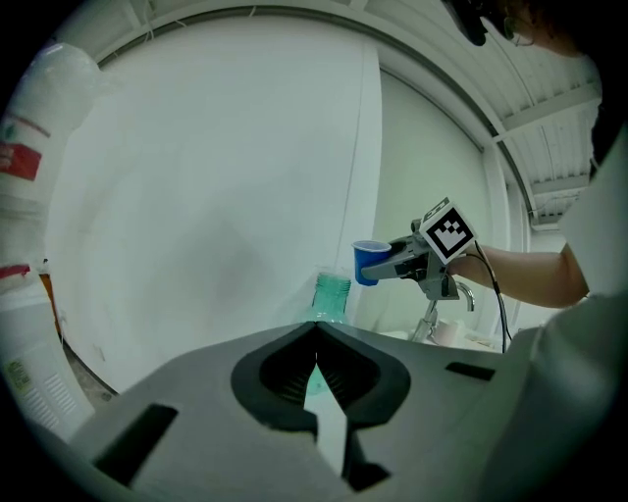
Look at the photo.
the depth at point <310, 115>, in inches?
14.5
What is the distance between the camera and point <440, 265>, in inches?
6.9
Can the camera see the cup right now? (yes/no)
Yes
